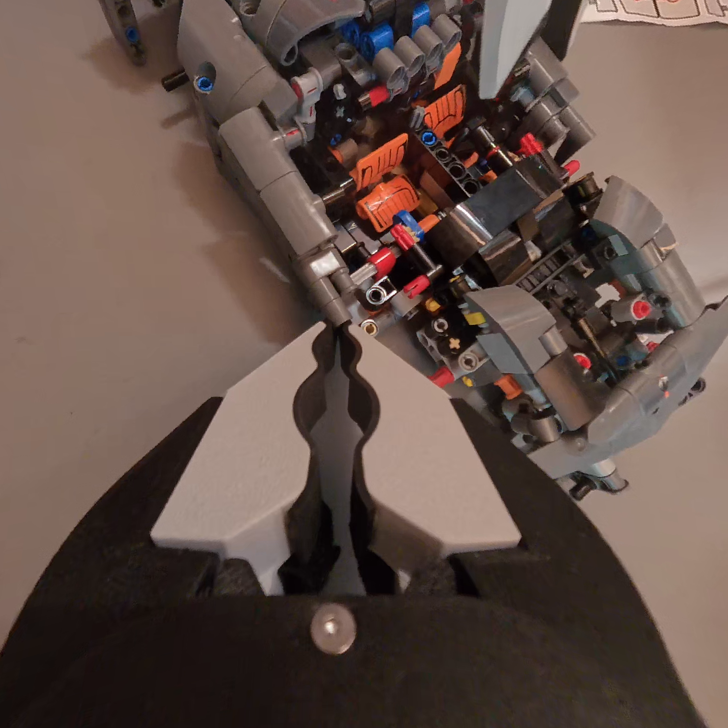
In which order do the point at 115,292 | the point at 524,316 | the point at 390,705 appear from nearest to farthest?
the point at 390,705 < the point at 524,316 < the point at 115,292

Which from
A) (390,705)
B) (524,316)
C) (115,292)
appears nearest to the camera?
(390,705)

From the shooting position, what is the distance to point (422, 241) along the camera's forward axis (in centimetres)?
13.9

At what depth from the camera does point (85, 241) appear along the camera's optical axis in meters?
0.146

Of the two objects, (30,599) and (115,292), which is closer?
(30,599)

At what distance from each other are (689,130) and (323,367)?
237mm

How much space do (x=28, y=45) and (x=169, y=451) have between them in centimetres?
20.3

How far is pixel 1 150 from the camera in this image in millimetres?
146

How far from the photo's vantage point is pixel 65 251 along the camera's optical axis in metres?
0.144

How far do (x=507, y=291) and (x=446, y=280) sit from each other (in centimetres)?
2.2

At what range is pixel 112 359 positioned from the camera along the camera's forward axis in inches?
5.53

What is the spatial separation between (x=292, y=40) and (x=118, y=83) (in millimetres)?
103

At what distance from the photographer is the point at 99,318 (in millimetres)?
142

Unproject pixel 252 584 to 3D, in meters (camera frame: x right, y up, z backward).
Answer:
(-0.017, -0.032, -0.056)

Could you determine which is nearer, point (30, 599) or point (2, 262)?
point (30, 599)

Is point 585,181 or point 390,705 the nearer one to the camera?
point 390,705

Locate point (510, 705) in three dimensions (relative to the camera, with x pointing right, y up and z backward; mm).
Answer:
(16, -38, -45)

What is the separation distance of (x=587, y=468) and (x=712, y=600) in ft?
0.289

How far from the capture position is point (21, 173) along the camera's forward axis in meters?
0.146

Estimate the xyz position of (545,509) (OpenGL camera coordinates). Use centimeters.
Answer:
(3.2, -2.6, -7.2)

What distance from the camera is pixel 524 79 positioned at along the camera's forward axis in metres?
0.149

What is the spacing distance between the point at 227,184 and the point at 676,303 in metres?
0.175

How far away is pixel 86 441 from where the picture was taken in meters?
0.134
